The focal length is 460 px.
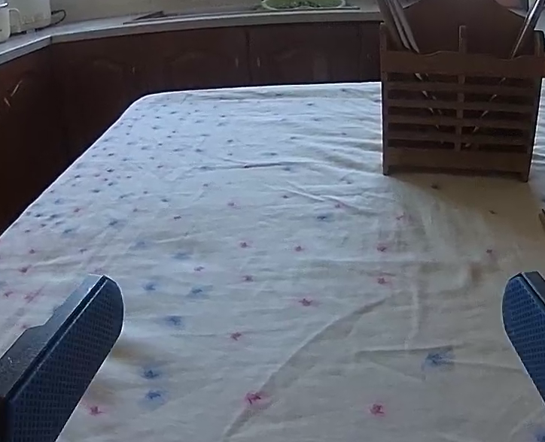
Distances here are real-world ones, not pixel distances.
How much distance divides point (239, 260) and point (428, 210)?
153mm

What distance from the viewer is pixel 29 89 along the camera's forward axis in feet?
4.33

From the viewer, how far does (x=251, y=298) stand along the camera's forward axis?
0.28 meters

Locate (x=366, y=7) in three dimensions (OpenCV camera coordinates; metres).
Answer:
(0.307, -0.694, 1.387)

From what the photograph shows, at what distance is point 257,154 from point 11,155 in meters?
1.09

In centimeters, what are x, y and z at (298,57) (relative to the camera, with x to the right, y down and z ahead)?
(7.9, -51.5, 140.5)

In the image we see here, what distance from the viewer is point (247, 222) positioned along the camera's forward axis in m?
0.36

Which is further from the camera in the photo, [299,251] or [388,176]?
[388,176]

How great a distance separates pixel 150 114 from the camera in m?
0.63

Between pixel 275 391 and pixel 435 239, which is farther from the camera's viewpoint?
pixel 435 239

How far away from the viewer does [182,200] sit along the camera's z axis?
15.48 inches

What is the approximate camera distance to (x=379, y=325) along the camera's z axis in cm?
24.9

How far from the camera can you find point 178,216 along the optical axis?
0.37 meters

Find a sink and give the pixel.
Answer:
(248,4)

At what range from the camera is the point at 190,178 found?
43.0 centimetres

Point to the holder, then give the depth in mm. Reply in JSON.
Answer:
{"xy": [461, 113], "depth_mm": 372}

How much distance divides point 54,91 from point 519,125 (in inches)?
60.45

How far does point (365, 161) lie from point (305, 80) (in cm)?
107.1
